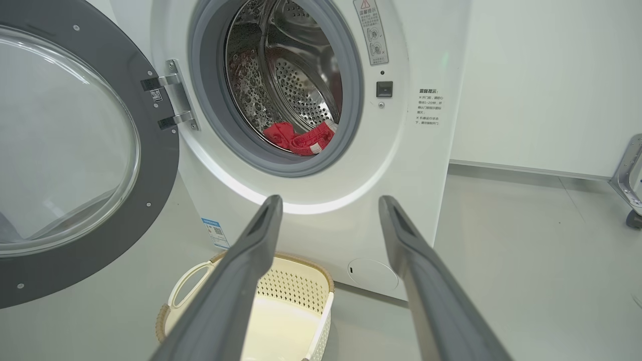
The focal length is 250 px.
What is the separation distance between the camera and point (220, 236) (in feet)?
2.111

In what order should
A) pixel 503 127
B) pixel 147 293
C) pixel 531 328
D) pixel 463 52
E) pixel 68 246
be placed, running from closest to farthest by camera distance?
pixel 463 52 → pixel 68 246 → pixel 531 328 → pixel 147 293 → pixel 503 127

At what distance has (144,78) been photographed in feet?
1.288

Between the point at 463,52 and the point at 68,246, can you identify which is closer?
the point at 463,52

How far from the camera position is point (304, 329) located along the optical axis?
483 millimetres

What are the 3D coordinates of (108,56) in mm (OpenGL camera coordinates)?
(-308, 208, -344)

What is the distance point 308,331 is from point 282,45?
71.7 cm

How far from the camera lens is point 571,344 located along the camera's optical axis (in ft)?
1.351

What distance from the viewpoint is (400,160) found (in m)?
0.345

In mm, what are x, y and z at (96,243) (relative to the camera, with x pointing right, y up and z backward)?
(-334, -68, -355)

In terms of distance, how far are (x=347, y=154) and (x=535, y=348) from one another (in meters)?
0.484

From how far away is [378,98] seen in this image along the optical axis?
328mm

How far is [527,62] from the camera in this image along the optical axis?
652 millimetres

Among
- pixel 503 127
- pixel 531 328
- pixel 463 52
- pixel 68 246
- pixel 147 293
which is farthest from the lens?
pixel 503 127

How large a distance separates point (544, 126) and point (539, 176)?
0.240 meters

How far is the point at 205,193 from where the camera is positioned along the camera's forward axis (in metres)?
0.565

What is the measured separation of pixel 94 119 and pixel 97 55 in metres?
0.090

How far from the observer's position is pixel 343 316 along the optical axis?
0.518 m

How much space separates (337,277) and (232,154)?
34.7cm

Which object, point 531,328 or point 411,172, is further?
point 531,328

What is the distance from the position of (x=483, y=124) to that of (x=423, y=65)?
655mm

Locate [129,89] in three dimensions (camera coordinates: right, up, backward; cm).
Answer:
(-29.8, 17.1, -37.5)

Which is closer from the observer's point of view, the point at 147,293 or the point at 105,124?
the point at 105,124
